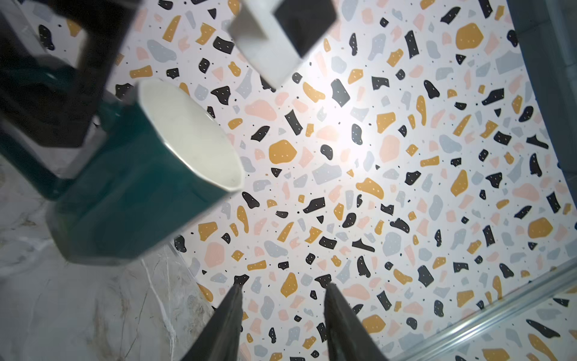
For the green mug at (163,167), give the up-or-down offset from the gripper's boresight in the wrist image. up: 47 millimetres
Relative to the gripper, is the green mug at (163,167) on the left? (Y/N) Y
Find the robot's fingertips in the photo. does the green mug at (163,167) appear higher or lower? higher
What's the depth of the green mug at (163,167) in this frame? approximately 101 millimetres
